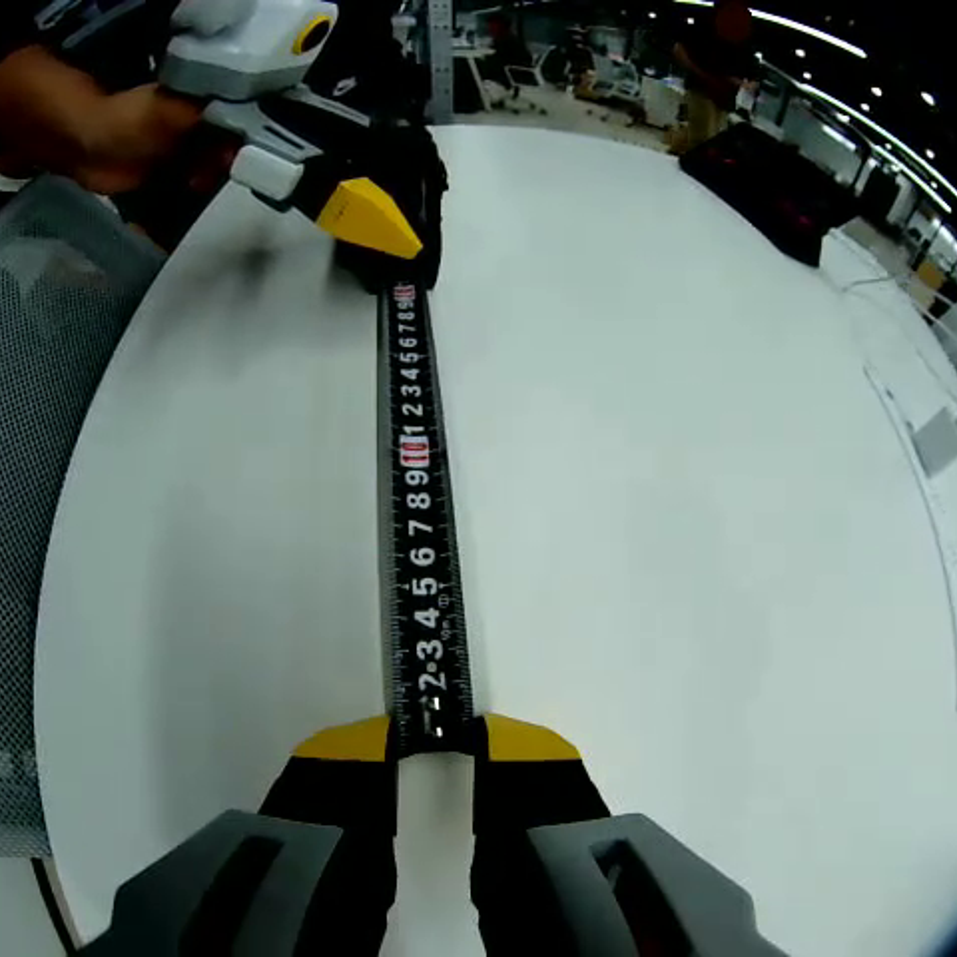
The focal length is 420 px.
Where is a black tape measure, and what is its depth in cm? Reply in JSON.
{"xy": [429, 678], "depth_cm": 11.1}
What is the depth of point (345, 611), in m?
0.143
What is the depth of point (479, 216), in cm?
24.8
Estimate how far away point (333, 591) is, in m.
0.146
